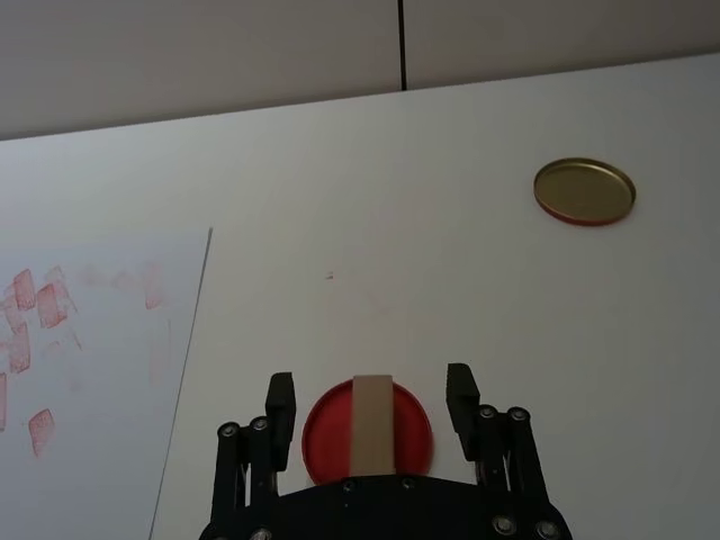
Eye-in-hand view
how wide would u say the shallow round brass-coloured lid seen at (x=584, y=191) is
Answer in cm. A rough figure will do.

Approx. 7 centimeters.

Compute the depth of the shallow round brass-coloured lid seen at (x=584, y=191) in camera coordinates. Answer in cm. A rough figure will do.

Approx. 30 centimeters.

